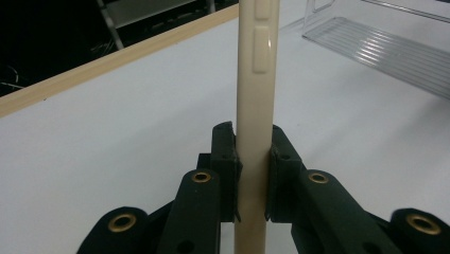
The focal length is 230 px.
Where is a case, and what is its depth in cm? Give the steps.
Location: (257, 79)
Edge pixels: (237, 126), (272, 127)
Span in pixels = √((272 - 237)² + (127 - 126)²) = 35 px
Physical span ≈ 1.2 cm
Depth = focal length · physical span / span in pixels = 230 · 1.2 / 35 = 7.9 cm
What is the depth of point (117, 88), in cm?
30.5
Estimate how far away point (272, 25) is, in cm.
7.3
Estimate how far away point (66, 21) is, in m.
1.071
